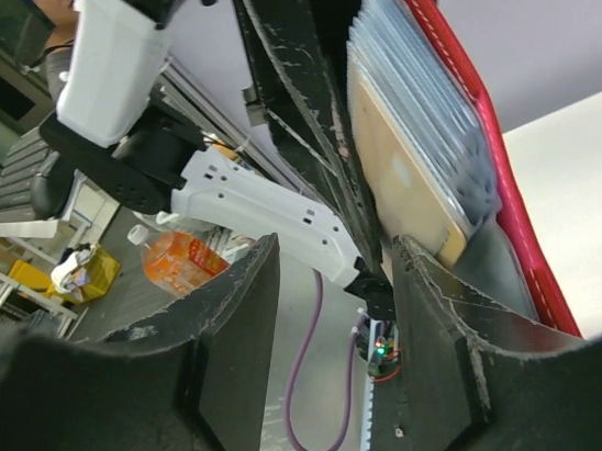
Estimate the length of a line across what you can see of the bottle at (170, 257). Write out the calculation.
True size ~ 9.5 cm
Endpoints: (151, 280), (190, 235)
Size in the image = sqrt((190 - 151)**2 + (280 - 235)**2) = 60 px
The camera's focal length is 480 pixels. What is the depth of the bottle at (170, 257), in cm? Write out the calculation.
Distance = focal length * true size / size in the image = 480 * 9.5 / 60 = 76.0 cm
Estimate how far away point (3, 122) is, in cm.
450.9
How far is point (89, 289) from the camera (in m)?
3.18
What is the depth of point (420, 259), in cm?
11.7
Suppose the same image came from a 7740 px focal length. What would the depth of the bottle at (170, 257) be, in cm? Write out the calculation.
Distance = focal length * true size / size in the image = 7740 * 9.5 / 60 = 1225.5 cm
